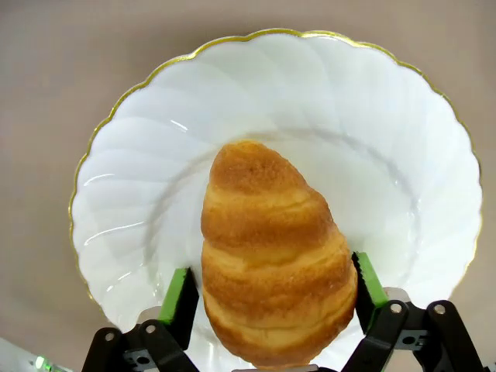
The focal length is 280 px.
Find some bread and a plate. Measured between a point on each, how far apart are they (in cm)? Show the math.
Bread: at (271, 260), depth ~ 9.6 cm
Plate: at (387, 139), depth ~ 10.5 cm
Difference in the image plane ~ 6.7 cm
Depth difference = 10.5 - 9.6 = 0.9 cm
Total distance = sqrt(difference in the image plane**2 + depth difference**2) = sqrt(6.7**2 + 0.9**2) = 6.8 cm
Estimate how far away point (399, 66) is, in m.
0.090
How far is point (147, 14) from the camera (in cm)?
9.3
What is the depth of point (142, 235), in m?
0.124
